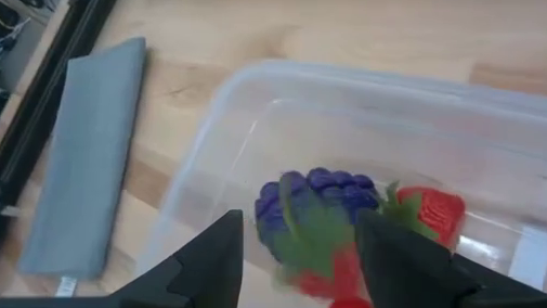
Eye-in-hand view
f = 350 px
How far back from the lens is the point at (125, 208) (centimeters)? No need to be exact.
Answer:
I'd estimate 31 cm.
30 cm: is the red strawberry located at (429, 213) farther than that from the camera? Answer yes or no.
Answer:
no
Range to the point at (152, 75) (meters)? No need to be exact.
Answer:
About 0.36 m.
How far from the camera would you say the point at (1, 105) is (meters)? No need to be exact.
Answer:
Its depth is about 0.75 m.
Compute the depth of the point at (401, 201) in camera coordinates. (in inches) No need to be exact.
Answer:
6 in, roughly.
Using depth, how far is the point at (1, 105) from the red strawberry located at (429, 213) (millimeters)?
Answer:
The distance is about 898 mm.
